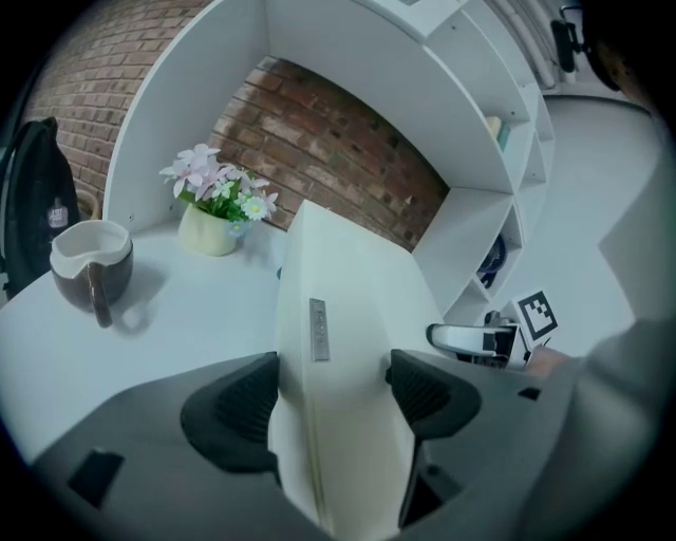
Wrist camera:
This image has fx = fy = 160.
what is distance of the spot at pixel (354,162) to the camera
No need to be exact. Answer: 45 cm.
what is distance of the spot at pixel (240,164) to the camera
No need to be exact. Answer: 37 cm.
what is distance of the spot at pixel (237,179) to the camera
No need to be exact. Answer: 23 cm.
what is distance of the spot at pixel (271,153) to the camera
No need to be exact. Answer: 38 cm.
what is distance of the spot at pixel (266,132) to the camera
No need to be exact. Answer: 35 cm.
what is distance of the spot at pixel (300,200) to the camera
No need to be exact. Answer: 46 cm.
